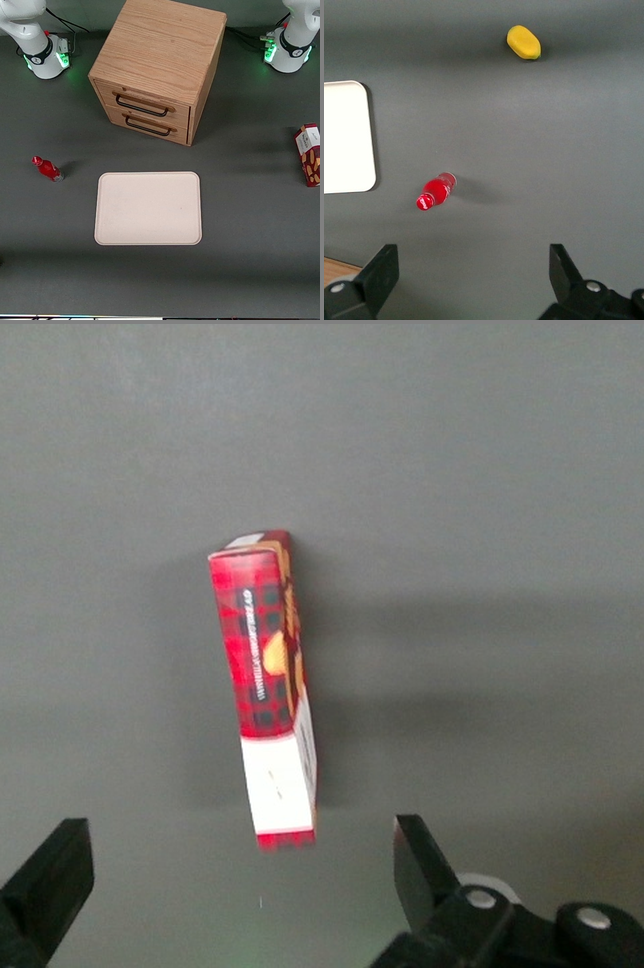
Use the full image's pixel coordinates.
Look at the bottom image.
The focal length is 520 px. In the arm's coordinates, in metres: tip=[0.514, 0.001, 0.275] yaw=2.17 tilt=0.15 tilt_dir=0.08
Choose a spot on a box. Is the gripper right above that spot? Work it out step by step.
Box: pixel (271, 685)
Going straight down, the gripper lands at: (275, 662)
Offset right in the image ≈ -0.002 m
Offset up in the image ≈ -0.016 m
Image right, in the arm's axes = (cos(yaw), sin(yaw)) = (cos(2.17), sin(2.17)) = (-0.564, 0.826)
Image up, in the arm's axes = (-sin(yaw), cos(yaw)) = (-0.826, -0.564)
Move = offset right · image right + offset up · image up = -0.002 · (-0.564, 0.826) + (-0.016) · (-0.826, -0.564) = (0.014, 0.007) m
New position = tip + move = (0.514, 0.001) + (0.014, 0.007) = (0.528, 0.008) m
Length of the move = √(0.014² + 0.007²) = 0.016 m
Lined up (within 0.02 m)? 0.016 < 0.02, so yes
